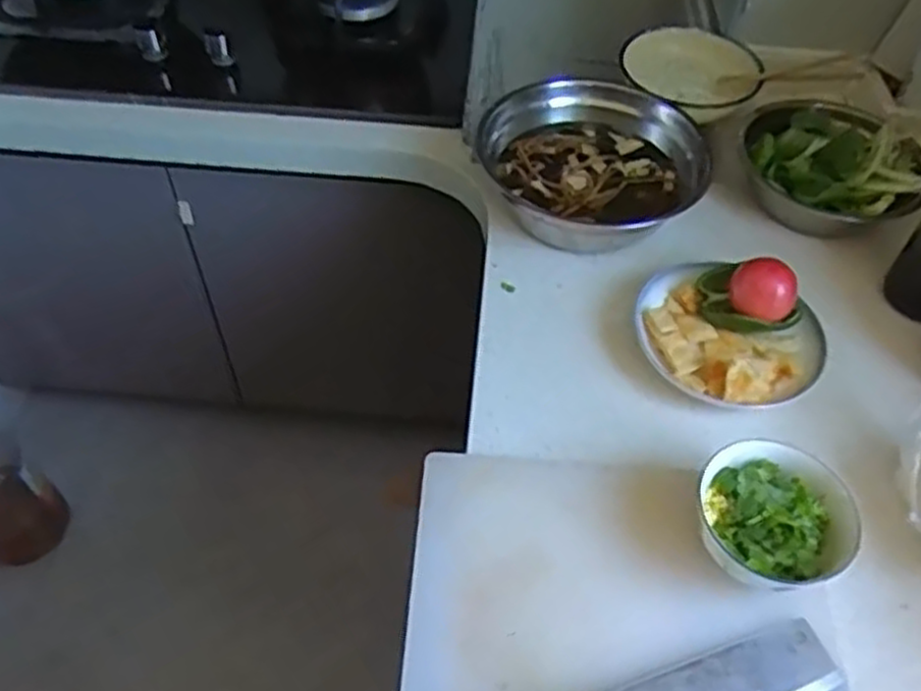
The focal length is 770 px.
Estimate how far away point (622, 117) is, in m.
0.790
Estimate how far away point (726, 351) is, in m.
0.676
